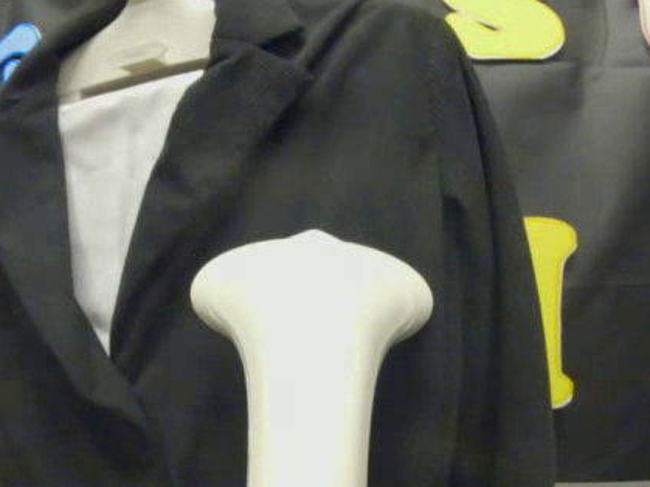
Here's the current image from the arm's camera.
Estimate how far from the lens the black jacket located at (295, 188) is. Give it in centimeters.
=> 26.7cm
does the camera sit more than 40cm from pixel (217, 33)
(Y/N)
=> N
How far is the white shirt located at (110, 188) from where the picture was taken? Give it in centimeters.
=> 29.5cm
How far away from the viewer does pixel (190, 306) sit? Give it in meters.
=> 0.266m
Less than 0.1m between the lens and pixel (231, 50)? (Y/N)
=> N
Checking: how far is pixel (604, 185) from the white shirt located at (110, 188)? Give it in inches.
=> 25.5in
